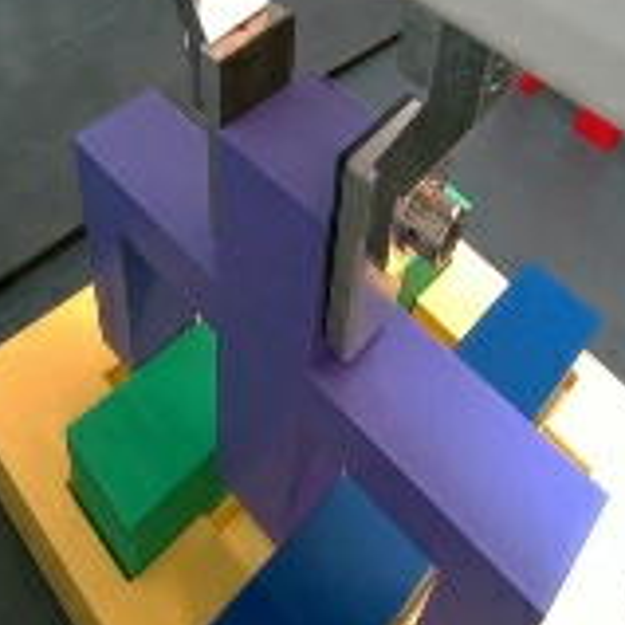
<question>Say how much deeper point (312,473) sits than point (575,528).</question>
<answer>4.9 cm</answer>
<question>Quick one: point (45,284) nearer the lens than point (257,151)?</question>
<answer>no</answer>
<question>Depth of point (571,170) from the viewer?</question>
<answer>49.2 cm</answer>
